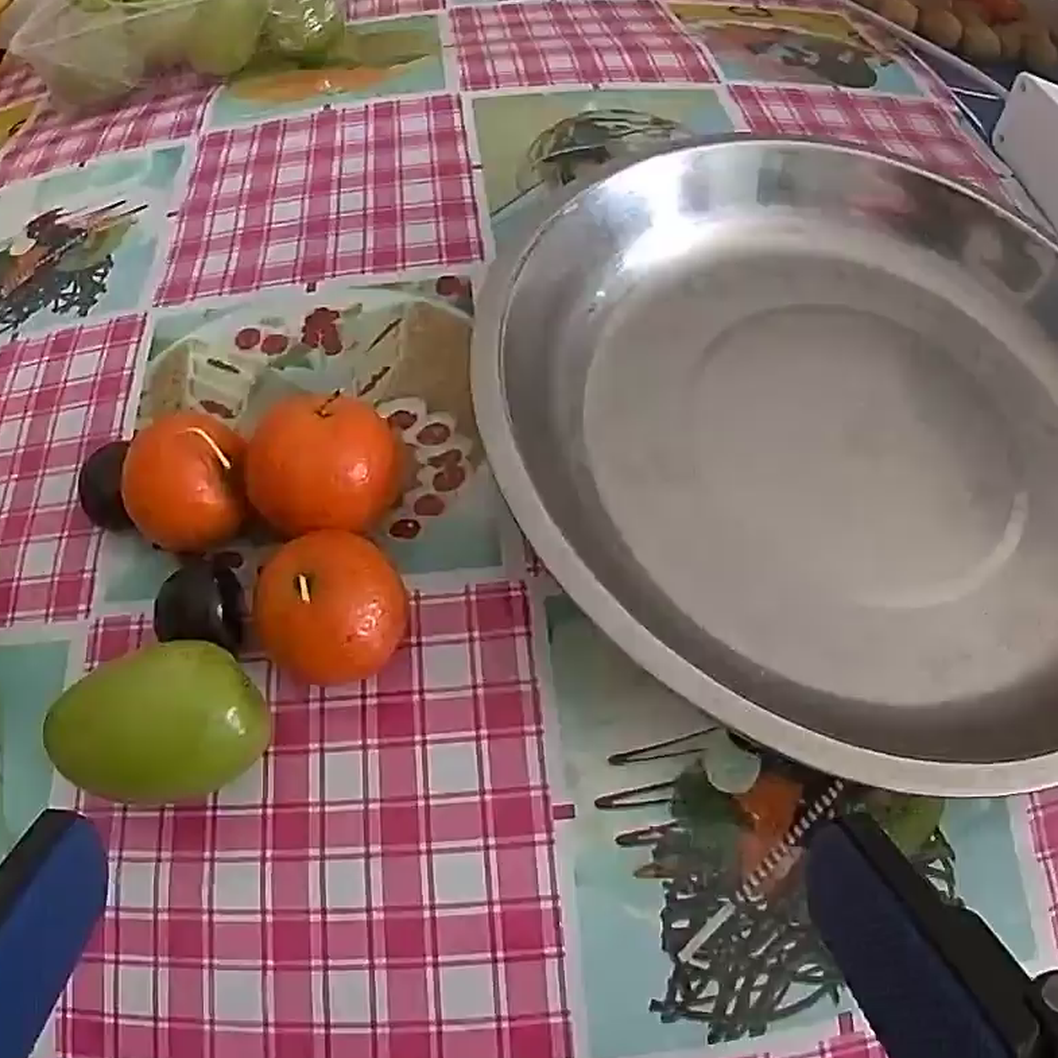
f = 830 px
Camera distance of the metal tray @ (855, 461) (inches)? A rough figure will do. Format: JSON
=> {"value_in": 9}
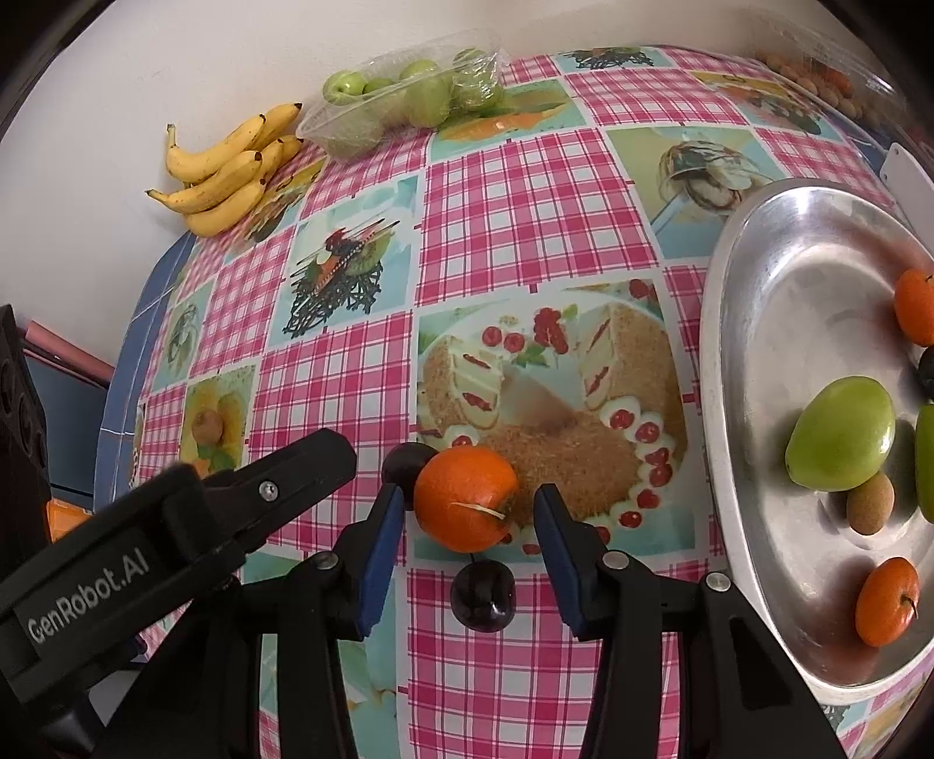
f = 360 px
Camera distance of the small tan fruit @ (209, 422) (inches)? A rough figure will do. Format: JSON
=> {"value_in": 8}
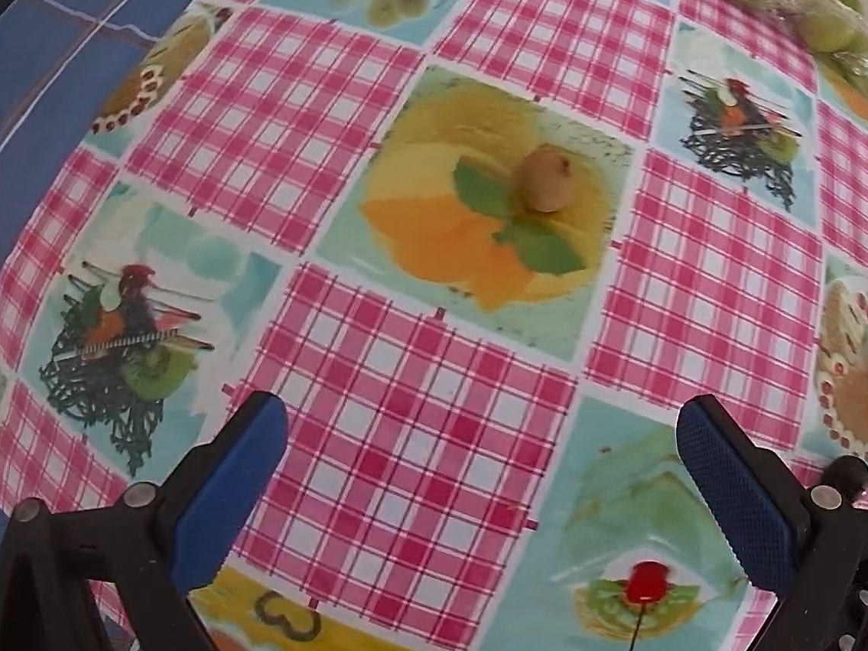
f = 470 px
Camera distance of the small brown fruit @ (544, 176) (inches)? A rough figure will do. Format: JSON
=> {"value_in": 8}
